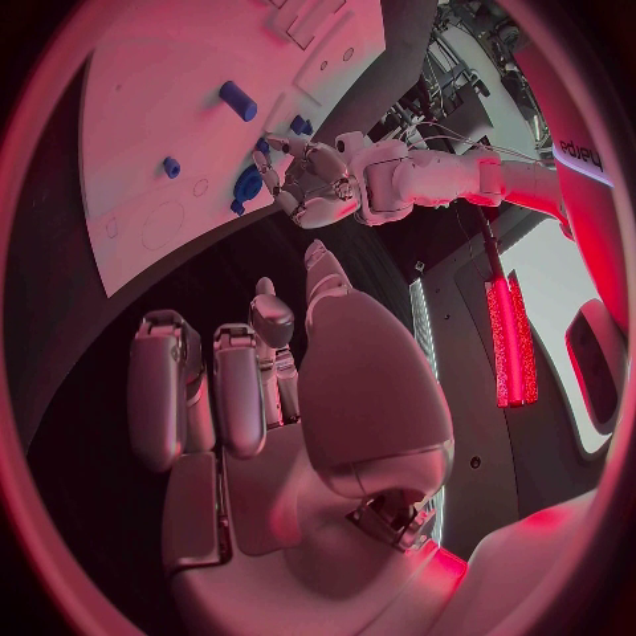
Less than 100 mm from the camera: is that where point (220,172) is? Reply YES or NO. NO.
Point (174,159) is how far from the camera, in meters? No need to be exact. Approximately 0.10 m.
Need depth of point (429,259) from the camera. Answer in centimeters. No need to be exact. Approximately 240 cm.
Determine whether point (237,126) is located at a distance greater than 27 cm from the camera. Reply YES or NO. NO.
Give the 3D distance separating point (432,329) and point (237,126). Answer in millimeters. Approximately 2155 mm.
